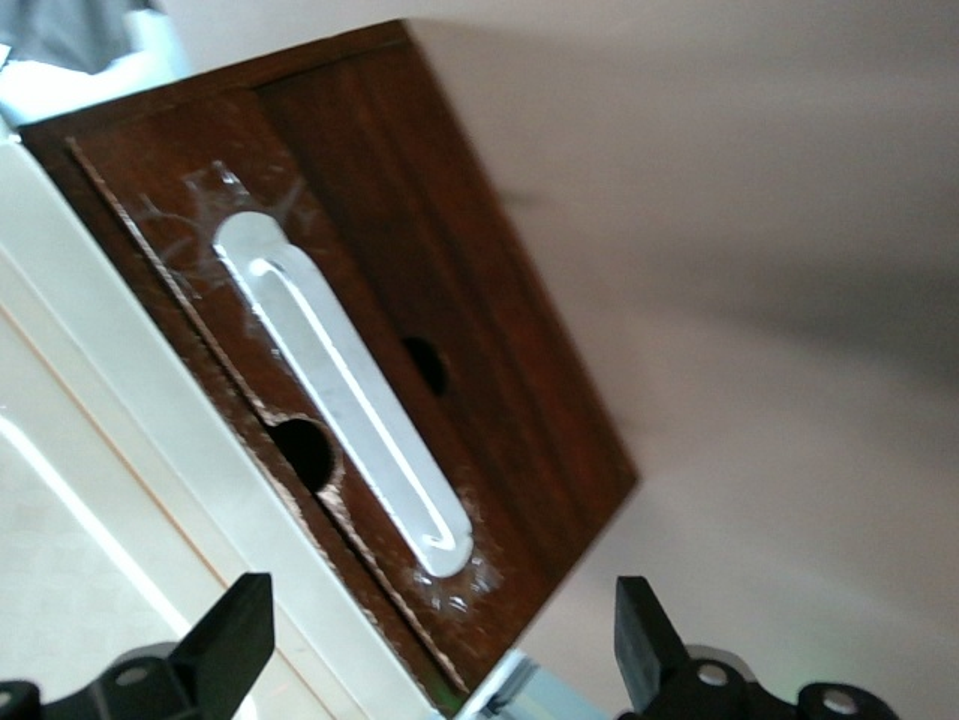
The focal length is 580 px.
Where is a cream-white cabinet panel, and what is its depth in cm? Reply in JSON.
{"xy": [107, 405], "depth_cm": 26.5}
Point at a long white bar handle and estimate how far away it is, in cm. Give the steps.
Pixel: (345, 389)
Edge pixels: (236, 214), (465, 566)
Size in pixels = √((465 - 236)² + (566 - 214)²) = 420 px
True size ≈ 21.4 cm
Distance from the camera = focal length · true size / size in pixels = 580 · 21.4 / 420 = 29.6 cm
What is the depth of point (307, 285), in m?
0.261
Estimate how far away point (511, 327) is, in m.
0.368
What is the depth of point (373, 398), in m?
0.276
